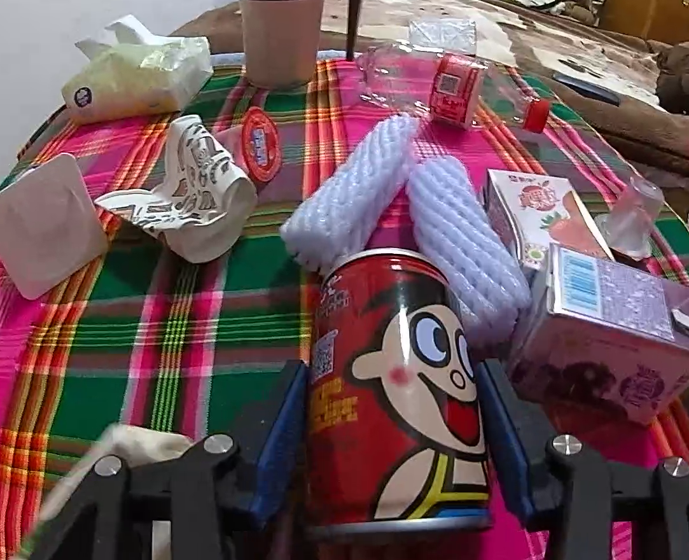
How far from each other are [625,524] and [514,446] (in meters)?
0.089

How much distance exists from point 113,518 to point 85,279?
16.0cm

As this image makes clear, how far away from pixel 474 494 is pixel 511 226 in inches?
4.77

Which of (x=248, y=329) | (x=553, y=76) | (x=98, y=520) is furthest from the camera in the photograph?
(x=553, y=76)

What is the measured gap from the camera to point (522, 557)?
0.096 m

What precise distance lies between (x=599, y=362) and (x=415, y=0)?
143.8 cm

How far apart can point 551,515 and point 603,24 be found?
2887 mm

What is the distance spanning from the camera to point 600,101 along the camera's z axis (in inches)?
20.86

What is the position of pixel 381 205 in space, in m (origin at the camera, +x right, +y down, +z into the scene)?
(0.018, -0.036, 0.187)

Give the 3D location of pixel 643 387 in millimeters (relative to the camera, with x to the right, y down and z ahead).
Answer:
(108, 41, 109)

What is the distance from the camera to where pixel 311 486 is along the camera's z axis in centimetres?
8.9

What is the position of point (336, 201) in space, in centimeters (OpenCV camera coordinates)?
(-0.4, -3.4, 16.9)

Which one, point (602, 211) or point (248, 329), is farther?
point (602, 211)

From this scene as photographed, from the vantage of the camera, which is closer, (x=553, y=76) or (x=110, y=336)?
(x=110, y=336)

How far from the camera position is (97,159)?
25.8 centimetres

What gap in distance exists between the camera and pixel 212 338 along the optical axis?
6.26 inches

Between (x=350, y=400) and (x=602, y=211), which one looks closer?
(x=350, y=400)

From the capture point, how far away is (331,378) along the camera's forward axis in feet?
0.331

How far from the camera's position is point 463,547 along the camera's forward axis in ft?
0.332

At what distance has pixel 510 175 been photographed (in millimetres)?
183

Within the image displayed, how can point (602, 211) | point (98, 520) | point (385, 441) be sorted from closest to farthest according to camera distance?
point (98, 520), point (385, 441), point (602, 211)

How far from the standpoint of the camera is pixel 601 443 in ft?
0.399

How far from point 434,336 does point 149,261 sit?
0.504ft
